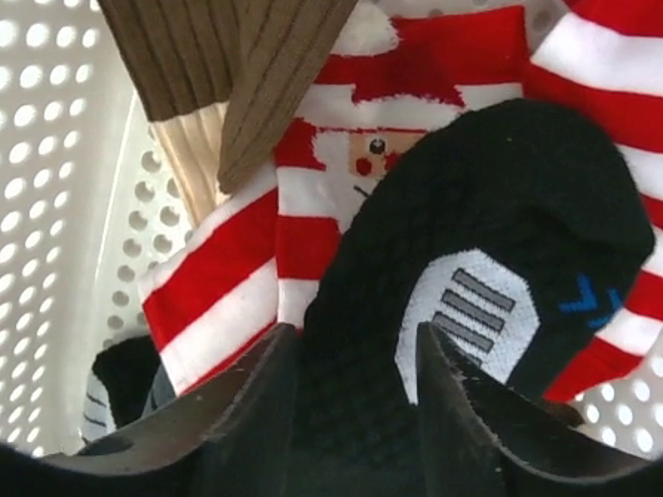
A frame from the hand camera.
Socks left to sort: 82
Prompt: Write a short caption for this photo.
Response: Assorted socks piled in a white basket, seen from a gripper's camera.

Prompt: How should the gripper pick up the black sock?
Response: Pinch a fold of fabric and lift gently.

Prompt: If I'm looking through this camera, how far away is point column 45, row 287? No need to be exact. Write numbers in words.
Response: twenty-one centimetres

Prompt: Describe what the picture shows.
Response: Two dark gripper fingers reach over a black sock with a pale patch, lying on red-and-white striped socks with a Santa face and a brown ribbed item in a white basket full of holes.

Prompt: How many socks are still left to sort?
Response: There are 82 socks left to sort.

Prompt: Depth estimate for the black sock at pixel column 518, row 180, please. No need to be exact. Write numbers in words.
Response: fifteen centimetres

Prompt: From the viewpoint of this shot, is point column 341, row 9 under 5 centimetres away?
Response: no

